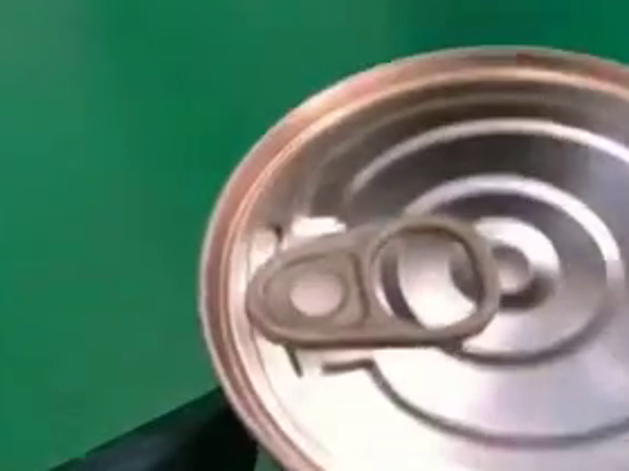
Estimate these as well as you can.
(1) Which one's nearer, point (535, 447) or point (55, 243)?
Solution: Point (535, 447).
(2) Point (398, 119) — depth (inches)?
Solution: About 4.1 inches.
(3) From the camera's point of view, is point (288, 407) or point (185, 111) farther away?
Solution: Point (185, 111).
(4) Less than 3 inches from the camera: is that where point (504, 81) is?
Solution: No.
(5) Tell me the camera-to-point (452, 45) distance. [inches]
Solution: About 7.9 inches.
